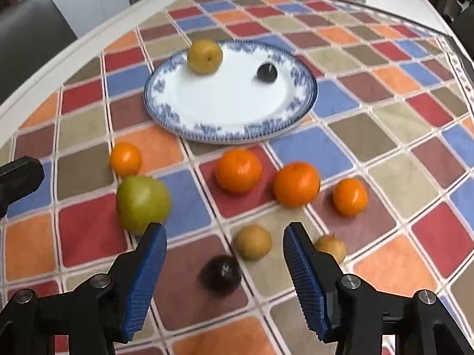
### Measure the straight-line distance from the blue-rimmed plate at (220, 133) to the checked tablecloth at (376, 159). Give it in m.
roughly 0.169 metres

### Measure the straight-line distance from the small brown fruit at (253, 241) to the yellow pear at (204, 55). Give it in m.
roughly 0.245 metres

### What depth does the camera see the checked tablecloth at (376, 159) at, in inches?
roughly 10.4 inches

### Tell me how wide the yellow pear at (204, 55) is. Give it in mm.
roughly 48 millimetres

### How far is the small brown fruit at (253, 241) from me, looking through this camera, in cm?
roughly 19.3 centimetres

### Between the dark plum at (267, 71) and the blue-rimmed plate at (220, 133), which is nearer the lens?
the blue-rimmed plate

